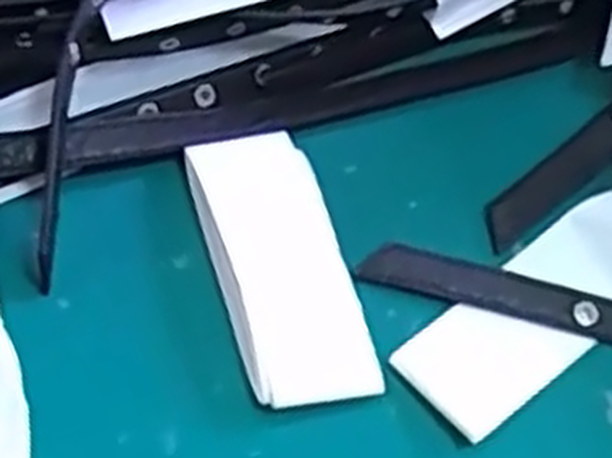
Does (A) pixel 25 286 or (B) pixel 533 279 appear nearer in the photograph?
(A) pixel 25 286

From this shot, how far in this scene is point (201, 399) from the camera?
1.514ft

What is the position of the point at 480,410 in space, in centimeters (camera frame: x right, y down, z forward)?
(6.9, 7.2, 48.2)

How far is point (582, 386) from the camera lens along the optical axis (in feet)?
1.634

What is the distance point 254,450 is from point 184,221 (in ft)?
0.337

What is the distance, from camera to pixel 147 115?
50.7 centimetres

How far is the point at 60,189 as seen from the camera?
48.5 cm

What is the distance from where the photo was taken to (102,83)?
0.512m

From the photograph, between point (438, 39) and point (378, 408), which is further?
point (438, 39)

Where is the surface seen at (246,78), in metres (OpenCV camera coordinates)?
(-0.027, -0.069, 0.526)

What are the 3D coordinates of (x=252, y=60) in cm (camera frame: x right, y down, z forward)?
(-2.4, -7.7, 53.1)

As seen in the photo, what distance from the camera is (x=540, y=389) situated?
1.620 feet

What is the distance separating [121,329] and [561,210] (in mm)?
202

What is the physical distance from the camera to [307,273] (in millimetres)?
492

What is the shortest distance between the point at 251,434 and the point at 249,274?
0.218ft

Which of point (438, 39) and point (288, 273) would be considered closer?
point (288, 273)

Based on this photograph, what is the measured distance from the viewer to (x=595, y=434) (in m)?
0.490

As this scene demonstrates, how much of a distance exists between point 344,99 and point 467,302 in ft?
0.356

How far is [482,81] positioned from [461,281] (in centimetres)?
10.9

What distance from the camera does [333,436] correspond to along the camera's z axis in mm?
464

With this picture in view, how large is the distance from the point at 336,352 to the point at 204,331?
0.177 feet
